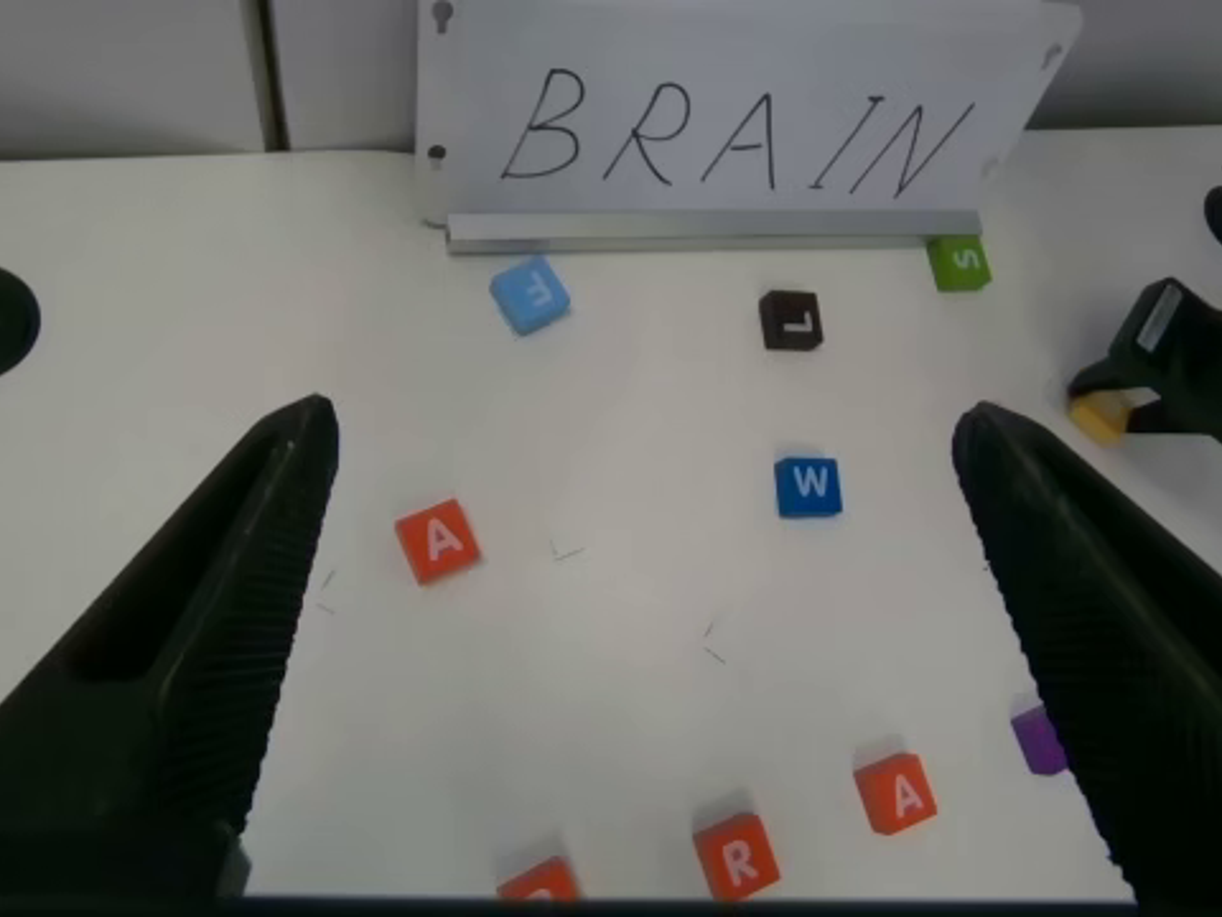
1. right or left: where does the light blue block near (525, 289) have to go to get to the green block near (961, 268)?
right
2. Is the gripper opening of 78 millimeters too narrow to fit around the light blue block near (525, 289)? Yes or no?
no
